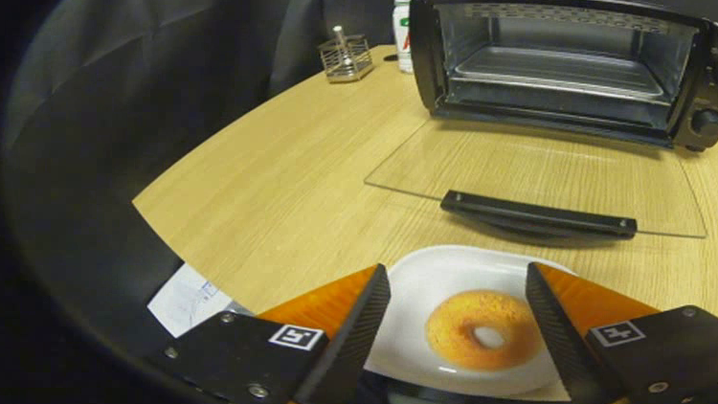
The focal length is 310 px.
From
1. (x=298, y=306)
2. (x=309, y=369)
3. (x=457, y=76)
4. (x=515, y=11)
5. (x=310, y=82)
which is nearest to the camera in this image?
(x=309, y=369)

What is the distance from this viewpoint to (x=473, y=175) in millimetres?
288

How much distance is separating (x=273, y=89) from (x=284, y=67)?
0.323 feet

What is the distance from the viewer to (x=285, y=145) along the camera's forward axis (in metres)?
0.448

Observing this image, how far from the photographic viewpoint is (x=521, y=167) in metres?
0.274

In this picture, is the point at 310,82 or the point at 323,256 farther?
the point at 310,82

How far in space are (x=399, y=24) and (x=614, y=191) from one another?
486 millimetres

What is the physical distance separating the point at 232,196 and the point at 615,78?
0.501 metres

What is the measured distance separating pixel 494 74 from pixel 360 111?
0.753 feet

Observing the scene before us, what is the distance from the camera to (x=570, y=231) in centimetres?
18.6

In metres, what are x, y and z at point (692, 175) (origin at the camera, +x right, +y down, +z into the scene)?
(0.322, -0.016, 0.176)

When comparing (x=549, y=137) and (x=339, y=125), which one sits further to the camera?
(x=339, y=125)

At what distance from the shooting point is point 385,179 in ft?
1.063

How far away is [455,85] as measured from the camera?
0.332 meters

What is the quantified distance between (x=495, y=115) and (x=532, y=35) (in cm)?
23.6

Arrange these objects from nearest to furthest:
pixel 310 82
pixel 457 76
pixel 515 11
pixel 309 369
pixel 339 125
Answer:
1. pixel 309 369
2. pixel 515 11
3. pixel 457 76
4. pixel 339 125
5. pixel 310 82

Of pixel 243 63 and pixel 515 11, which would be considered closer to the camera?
pixel 515 11

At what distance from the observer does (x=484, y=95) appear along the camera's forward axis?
0.319 m

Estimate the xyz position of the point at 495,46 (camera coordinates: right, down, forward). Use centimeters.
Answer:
(19.9, -27.8, 39.6)

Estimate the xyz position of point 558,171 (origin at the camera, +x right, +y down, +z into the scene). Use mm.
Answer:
(187, -30, 253)

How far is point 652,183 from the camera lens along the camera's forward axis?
7.71 inches

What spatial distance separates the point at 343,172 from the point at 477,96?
7.37 inches

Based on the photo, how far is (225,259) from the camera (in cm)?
31.8
